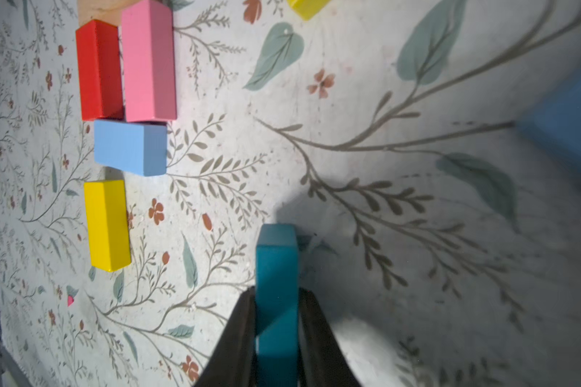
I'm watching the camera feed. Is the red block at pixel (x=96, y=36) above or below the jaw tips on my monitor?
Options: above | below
above
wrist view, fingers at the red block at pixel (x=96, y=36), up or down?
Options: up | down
up
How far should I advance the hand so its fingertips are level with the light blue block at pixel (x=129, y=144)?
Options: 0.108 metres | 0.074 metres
0.074 metres
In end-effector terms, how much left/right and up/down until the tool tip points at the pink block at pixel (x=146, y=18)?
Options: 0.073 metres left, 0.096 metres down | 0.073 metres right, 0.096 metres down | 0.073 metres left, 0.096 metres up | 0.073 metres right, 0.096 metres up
0.073 metres left, 0.096 metres up
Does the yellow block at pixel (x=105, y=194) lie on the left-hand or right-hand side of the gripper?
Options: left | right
left
